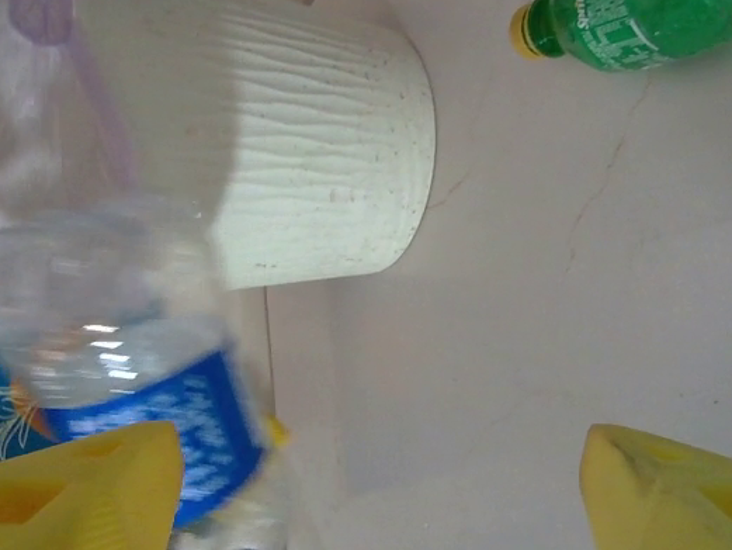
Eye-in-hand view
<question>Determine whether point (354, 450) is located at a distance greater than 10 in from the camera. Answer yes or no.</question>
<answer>yes</answer>
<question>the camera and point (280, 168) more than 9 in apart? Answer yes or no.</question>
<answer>yes</answer>
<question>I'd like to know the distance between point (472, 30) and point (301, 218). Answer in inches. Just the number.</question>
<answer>6.9</answer>
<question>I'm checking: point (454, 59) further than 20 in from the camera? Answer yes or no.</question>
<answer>no</answer>
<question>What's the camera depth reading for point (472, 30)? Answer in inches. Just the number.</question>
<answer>14.6</answer>
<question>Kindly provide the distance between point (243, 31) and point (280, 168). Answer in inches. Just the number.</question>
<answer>3.5</answer>
